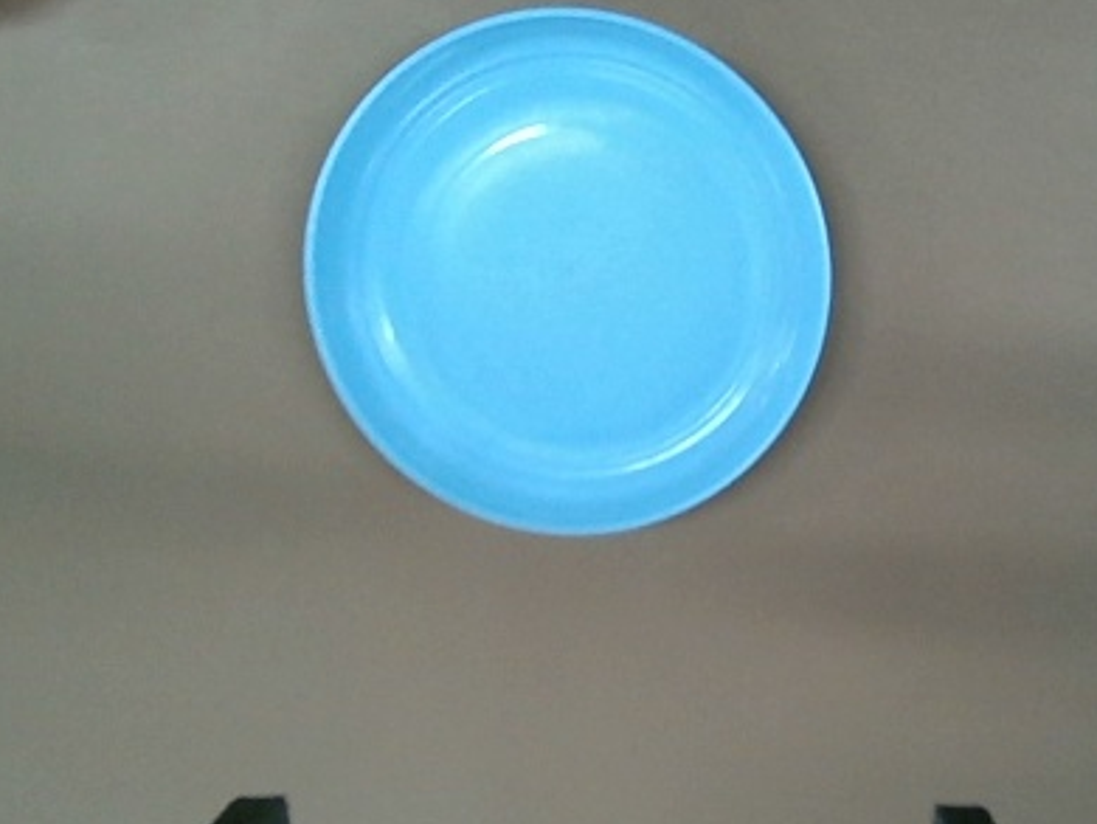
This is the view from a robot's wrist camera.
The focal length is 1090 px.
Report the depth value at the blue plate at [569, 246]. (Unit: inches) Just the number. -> 16.7
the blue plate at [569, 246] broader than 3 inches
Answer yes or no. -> yes
